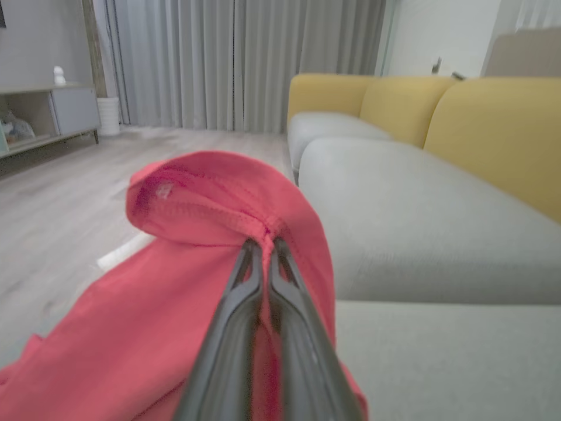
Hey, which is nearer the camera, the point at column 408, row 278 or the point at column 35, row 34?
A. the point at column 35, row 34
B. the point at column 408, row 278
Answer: B
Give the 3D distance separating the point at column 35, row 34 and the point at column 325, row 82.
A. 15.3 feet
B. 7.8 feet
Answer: B
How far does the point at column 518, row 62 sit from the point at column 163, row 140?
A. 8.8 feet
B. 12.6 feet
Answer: A
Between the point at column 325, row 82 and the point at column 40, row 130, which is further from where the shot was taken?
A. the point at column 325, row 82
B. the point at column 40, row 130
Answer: A
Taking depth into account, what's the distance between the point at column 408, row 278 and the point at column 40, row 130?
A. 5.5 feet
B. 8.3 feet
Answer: B
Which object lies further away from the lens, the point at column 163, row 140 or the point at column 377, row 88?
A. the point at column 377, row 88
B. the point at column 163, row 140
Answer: B
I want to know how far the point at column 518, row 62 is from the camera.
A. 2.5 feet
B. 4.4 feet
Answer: B
